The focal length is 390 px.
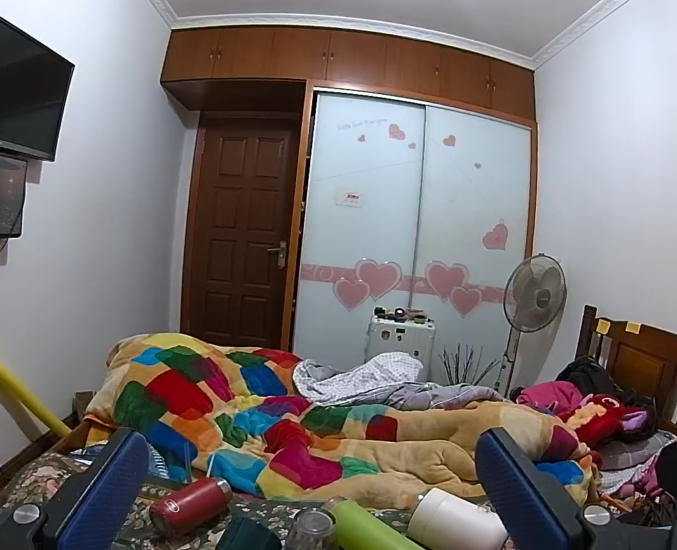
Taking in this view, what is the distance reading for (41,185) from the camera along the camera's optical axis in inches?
48.76

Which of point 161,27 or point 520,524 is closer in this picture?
point 520,524

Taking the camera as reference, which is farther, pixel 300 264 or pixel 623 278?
pixel 300 264

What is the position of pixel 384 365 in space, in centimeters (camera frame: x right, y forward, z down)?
(15.5, 127.8, 30.1)

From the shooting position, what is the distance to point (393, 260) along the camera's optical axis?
238.1 cm

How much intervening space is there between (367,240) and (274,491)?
1842 millimetres

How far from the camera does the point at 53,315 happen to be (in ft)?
4.58

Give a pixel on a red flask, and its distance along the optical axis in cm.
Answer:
(189,507), 42.6 cm

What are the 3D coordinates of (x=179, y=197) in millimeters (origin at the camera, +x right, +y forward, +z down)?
(-1246, 2892, -642)

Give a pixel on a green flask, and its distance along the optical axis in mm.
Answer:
(384, 547), 386 mm

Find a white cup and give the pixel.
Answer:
(458, 528)

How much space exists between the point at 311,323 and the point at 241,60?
70.57 inches

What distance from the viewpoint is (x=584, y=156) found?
1770mm

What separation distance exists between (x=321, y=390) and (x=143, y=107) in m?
2.04

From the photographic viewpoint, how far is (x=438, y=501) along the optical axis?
1.466 ft

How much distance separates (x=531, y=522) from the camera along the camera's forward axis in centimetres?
7.1

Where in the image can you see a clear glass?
(309, 547)

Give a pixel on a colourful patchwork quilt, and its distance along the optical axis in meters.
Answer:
[286, 419], 0.919 meters

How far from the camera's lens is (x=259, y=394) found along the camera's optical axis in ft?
3.74

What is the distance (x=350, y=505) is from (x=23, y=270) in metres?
1.49

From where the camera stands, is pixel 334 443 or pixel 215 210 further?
pixel 215 210

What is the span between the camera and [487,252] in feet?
7.81
